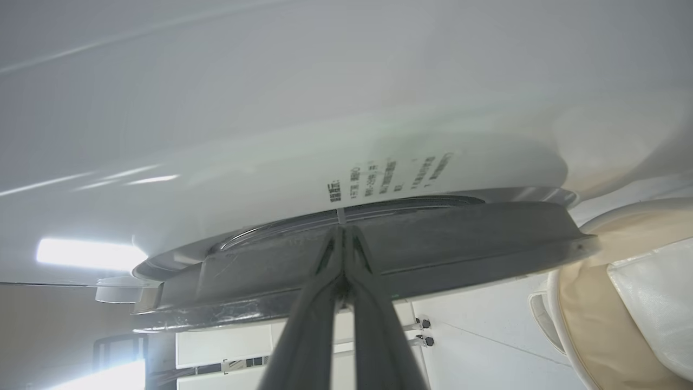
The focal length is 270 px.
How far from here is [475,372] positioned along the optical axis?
1.042 meters

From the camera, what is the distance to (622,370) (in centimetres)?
32.6

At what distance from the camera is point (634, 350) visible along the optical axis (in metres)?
0.336

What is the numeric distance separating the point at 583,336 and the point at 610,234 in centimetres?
16.4

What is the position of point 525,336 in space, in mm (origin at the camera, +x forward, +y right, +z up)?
(768, 533, -421)

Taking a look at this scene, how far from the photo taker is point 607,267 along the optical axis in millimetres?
369

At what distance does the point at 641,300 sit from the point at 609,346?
75 mm

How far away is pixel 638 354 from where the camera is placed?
33.3cm

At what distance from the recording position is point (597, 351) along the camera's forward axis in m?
0.346

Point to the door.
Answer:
(460, 239)

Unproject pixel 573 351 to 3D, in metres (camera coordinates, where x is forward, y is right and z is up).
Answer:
(0.349, 0.312, -0.216)

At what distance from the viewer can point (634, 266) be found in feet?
1.116

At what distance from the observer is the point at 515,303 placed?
31.89 inches
